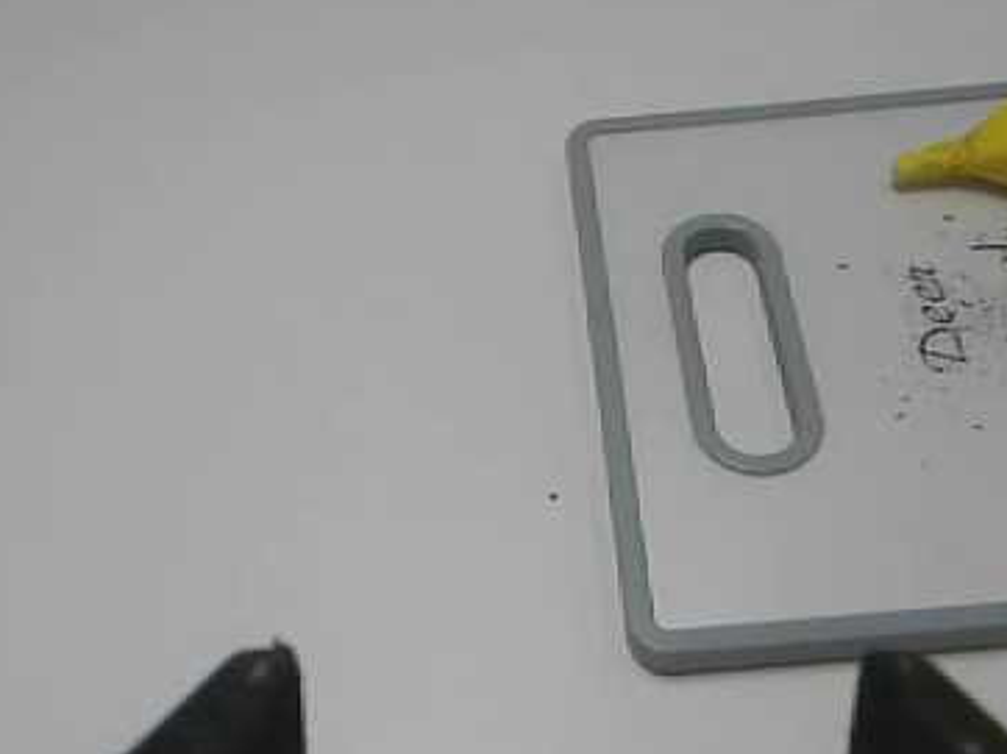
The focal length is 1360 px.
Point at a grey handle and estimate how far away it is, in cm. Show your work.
Pixel: (730, 235)
Opposite edges: (678, 360), (800, 330)
Size in pixels = sqrt((800 - 678)^2 + (360 - 330)^2) = 126 px
Actual size ≈ 4.1 cm
Depth = focal length * actual size / size in pixels = 1360 * 4.1 / 126 = 44.3 cm
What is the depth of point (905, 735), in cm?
10.1
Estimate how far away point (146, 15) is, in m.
0.577
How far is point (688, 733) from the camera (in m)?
0.364
